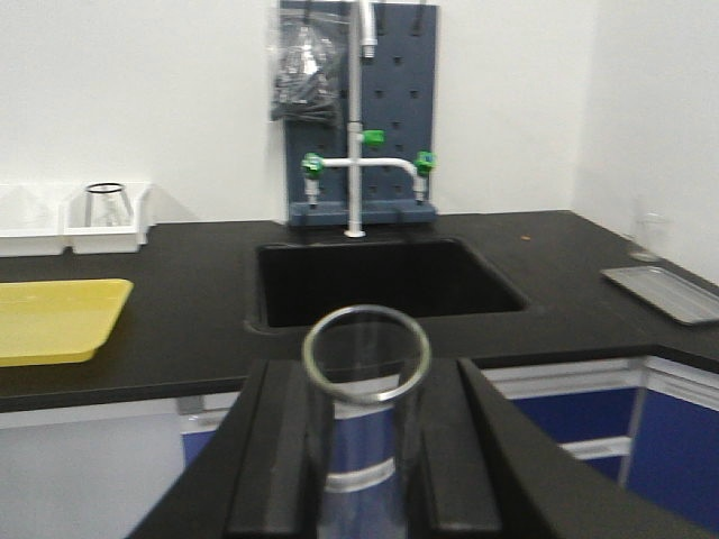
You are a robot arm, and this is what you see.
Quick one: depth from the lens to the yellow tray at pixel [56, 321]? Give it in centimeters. Around 95.6 centimeters.
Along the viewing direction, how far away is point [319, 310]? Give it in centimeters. Around 137.9 centimeters.
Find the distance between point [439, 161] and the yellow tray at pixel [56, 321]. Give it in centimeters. Around 101.9 centimeters.
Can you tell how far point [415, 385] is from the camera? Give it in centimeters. Around 10.2 centimeters.
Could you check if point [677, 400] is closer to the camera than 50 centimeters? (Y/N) N.
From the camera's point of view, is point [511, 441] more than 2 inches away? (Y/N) Y.
